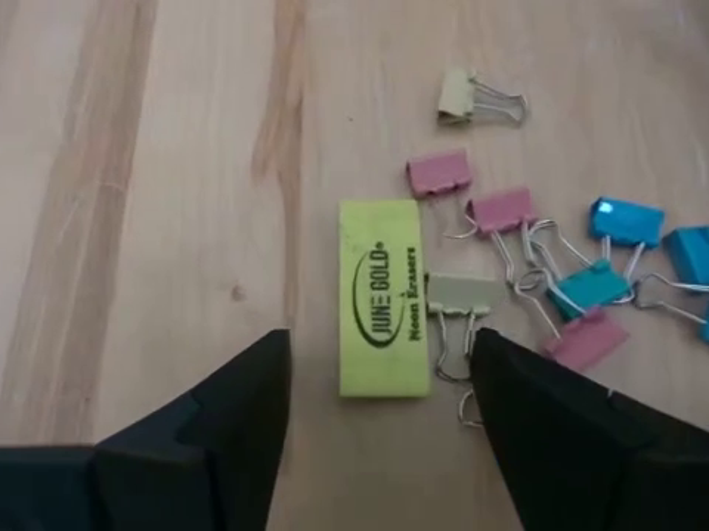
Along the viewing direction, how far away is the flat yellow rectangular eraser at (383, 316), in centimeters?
I'd estimate 11.5 centimeters.

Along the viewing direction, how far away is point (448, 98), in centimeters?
I'd estimate 13.3 centimeters.

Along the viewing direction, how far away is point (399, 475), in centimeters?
I'd estimate 10.6 centimeters.

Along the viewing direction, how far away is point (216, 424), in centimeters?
I'd estimate 6.3 centimeters.

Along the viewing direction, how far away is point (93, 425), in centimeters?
I'd estimate 11.0 centimeters.

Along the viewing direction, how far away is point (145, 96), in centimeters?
I'd estimate 13.9 centimeters.

